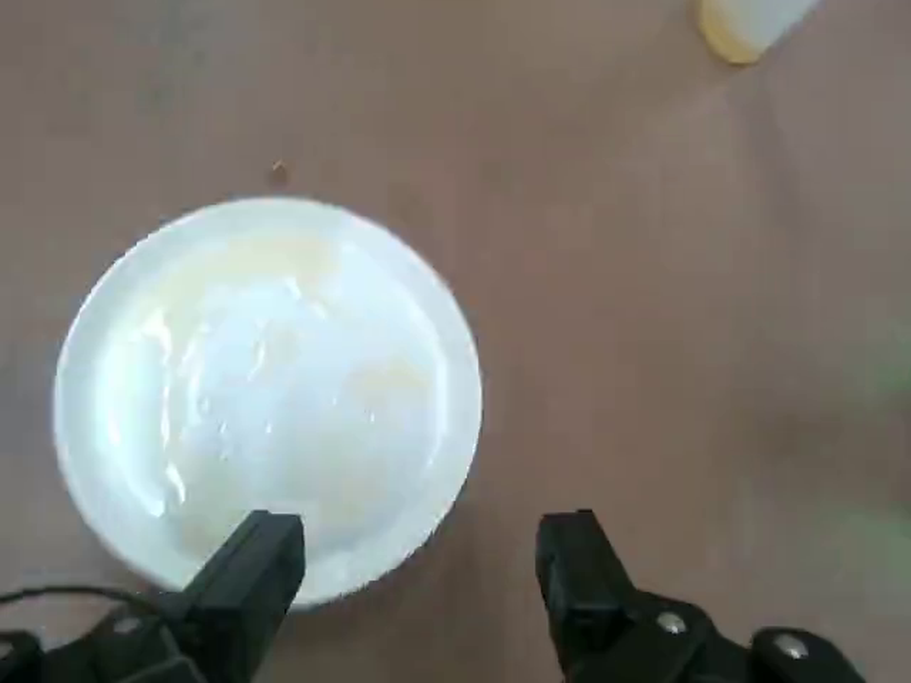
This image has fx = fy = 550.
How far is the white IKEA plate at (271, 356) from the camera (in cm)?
23.6
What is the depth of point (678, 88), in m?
0.422
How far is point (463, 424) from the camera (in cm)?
27.7
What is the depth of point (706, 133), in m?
0.427
